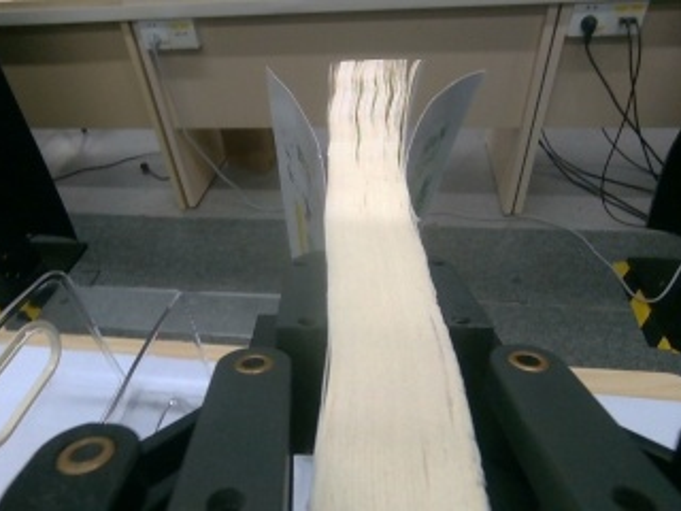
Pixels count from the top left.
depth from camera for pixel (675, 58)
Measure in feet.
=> 4.0
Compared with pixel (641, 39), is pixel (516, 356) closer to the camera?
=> Yes.
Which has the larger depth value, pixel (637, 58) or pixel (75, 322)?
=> pixel (637, 58)
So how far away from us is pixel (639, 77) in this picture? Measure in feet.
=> 4.1
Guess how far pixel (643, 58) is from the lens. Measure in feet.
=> 4.0
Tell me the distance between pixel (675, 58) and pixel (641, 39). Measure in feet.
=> 0.4
